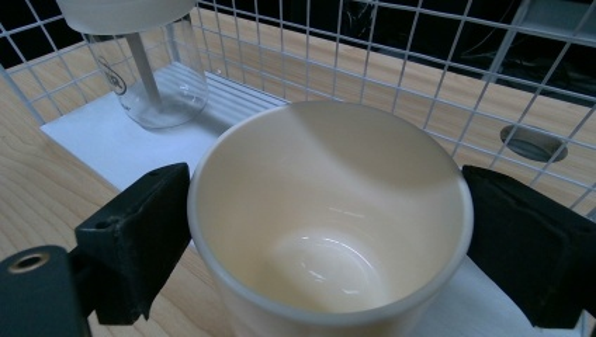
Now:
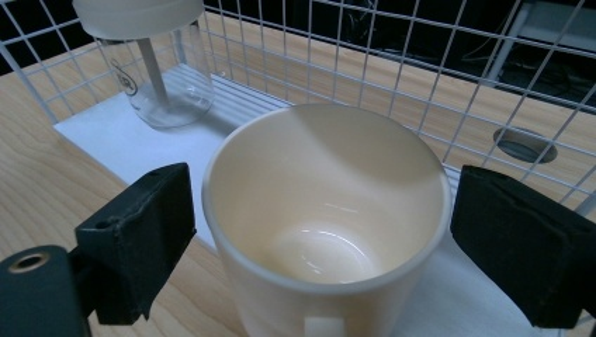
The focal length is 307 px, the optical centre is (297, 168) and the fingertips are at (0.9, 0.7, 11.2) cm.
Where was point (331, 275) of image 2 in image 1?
[333, 285]
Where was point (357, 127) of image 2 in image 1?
[363, 126]
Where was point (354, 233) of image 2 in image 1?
[360, 241]
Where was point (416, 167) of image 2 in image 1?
[430, 171]
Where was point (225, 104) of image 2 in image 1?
[220, 103]
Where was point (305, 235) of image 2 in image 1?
[305, 242]
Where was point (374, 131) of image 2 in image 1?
[382, 131]
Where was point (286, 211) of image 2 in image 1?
[285, 218]
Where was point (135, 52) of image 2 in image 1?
[125, 50]
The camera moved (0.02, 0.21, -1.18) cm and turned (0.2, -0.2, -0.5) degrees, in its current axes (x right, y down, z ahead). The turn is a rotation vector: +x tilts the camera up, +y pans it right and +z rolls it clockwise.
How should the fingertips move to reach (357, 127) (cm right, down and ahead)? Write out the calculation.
In image 1: (363, 126)
Lens distortion: small
Without the rotation = (363, 126) rotated by (-0.2, 0.2, 0.5) degrees = (364, 128)
Disparity in x = 364 − 357 = 7 px, too small to triangulate
Estimated depth ≈ 12.1 cm
Right of the camera = (x − centre x) × depth ÷ focal length = (357 − 297) × 12.1 ÷ 307 = 2.4 cm
Down from the camera = (y − centre y) × depth ÷ focal length = (127 − 168) × 12.1 ÷ 307 = -1.6 cm
From the fingertips = (right, down, depth) − fingertips = (2.4, -1.6, 12.1) − (0.9, 0.7, 11.2) = (1.5, -2.3, 0.9) cm
Would closing now pinch that exact spot? no
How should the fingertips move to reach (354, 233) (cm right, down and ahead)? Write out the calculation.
In image 1: (360, 241)
Lens distortion: small
Without the rotation = (360, 241) rotated by (-0.2, 0.2, 0.5) degrees = (361, 243)
Disparity in y = 243 − 233 = 10 px
Pixels from centre = 243 − 168 = 75 px
Depth = (focal length × move down − pixels from centre × move ahead) ÷ disparity = (307 × 0.21 − 75 × (-1.18)) ÷ 10 = (64.47 − (-88.5)) ÷ 10 = 152.97 ÷ 10 = 15.3 cm
Right of the camera = (x − centre x) × depth ÷ focal length = (354 − 297) × 15.3 ÷ 307 = 2.8 cm
Down from the camera = (y − centre y) × depth ÷ focal length = (233 − 168) × 15.3 ÷ 307 = 3.2 cm
From the fingertips = (right, down, depth) − fingertips = (2.8, 3.2, 15.3) − (0.9, 0.7, 11.2) = (1.9, 2.5, 4.1) cm
Would closing now pinch that exact spot? no
